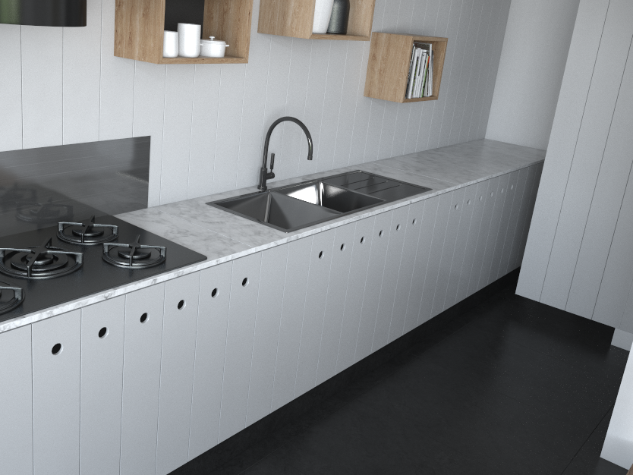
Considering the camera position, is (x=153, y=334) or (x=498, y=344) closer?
(x=153, y=334)

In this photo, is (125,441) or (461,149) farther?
(461,149)

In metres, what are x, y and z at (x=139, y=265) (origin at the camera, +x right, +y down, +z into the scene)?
(-0.56, 0.09, 2.07)

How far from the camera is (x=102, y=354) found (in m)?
1.93

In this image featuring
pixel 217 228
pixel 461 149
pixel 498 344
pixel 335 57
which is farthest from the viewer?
pixel 461 149

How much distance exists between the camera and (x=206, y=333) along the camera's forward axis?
2298mm

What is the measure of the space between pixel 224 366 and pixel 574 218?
254 centimetres

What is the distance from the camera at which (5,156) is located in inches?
82.7

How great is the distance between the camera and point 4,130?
2074 mm

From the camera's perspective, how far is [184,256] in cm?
221

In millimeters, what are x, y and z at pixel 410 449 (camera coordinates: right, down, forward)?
(391, 883, 2884)

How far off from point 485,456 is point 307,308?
3.20ft

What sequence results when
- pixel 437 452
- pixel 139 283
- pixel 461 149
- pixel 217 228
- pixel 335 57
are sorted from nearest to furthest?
1. pixel 139 283
2. pixel 217 228
3. pixel 437 452
4. pixel 335 57
5. pixel 461 149

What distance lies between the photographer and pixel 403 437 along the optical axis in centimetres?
296

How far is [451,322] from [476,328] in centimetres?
14

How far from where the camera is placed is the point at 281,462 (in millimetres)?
2681

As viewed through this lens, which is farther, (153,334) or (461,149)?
(461,149)

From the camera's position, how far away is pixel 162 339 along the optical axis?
2128 millimetres

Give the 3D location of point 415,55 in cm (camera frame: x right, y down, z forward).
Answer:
(52, -96, 357)

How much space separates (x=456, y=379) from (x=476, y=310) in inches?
36.7

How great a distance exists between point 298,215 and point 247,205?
0.77 feet

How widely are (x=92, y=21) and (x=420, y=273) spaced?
2.10m

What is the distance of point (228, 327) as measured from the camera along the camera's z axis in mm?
2388
